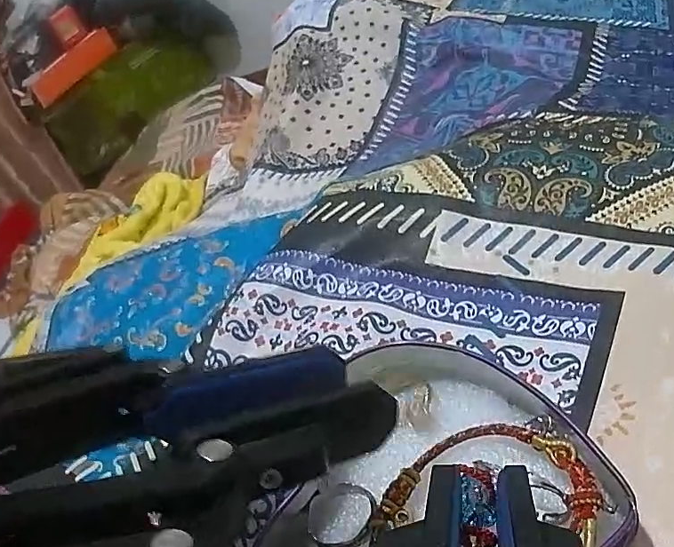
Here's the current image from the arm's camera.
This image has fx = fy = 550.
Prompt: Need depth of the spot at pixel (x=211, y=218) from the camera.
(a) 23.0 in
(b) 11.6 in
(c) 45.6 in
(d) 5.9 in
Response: (a)

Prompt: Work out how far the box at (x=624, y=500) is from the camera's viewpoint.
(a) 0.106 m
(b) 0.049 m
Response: (a)

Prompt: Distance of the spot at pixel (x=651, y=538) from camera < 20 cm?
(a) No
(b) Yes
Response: (b)

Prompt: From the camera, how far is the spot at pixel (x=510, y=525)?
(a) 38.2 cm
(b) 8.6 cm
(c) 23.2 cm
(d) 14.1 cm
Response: (b)

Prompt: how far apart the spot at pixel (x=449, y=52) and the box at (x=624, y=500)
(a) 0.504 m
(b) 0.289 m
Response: (a)

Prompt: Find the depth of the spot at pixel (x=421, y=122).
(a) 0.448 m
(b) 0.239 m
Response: (a)

